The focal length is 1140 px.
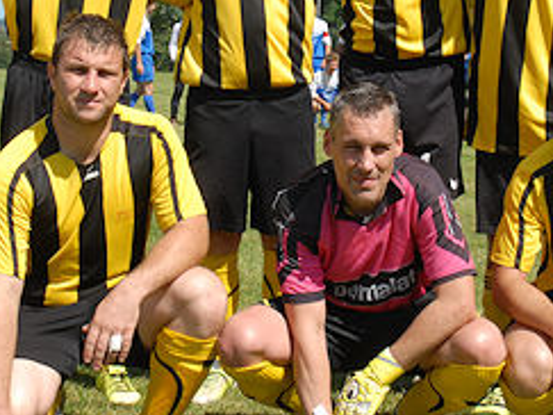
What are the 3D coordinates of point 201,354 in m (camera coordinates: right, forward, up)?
(-0.21, 3.21, -0.41)

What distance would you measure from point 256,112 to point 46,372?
1.30 metres

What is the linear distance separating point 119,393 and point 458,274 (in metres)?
1.33

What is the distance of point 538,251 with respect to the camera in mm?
3377

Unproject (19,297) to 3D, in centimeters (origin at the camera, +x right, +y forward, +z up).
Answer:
(-70, 312, -24)

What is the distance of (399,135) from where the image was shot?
3178 mm

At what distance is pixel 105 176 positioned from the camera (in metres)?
3.29

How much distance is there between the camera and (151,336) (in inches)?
129

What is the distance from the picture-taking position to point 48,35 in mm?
4034

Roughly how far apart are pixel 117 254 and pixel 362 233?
73cm

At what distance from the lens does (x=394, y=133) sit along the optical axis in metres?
3.12

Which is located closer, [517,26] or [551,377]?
[551,377]

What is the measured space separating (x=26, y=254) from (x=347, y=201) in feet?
2.97

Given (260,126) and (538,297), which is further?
(260,126)

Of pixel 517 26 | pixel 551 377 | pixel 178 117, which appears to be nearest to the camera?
pixel 551 377

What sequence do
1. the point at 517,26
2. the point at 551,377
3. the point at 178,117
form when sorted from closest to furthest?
the point at 551,377 < the point at 517,26 < the point at 178,117

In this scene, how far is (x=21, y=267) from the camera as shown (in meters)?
3.10

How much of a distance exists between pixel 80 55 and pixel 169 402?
99 cm

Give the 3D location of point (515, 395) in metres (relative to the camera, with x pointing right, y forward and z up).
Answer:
(0.67, 3.22, -0.52)

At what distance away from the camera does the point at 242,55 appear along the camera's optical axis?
13.1ft

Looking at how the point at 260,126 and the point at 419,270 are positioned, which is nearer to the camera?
the point at 419,270

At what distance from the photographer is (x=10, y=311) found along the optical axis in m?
3.04

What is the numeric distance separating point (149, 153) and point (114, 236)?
0.26 m
